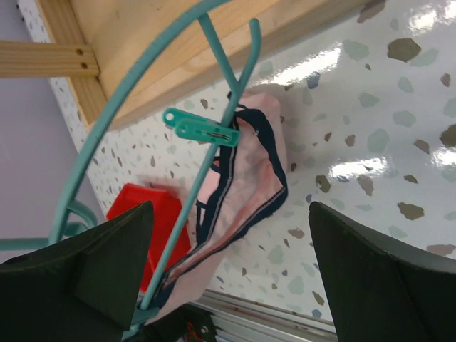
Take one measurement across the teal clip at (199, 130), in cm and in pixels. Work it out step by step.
Actual size ~ 1.6 cm
Edges: (196, 140), (204, 117)
Size in pixels = sqrt((204 - 196)**2 + (140 - 117)**2) = 24 px
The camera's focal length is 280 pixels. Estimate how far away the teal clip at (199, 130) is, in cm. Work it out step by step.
Distance from the camera = focal length * actual size / size in pixels = 280 * 1.6 / 24 = 18.7 cm
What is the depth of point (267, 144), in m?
0.226
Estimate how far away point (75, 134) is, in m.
0.638
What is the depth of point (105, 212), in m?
0.686
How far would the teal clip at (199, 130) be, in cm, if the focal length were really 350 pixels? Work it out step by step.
Distance from the camera = focal length * actual size / size in pixels = 350 * 1.6 / 24 = 23.3 cm
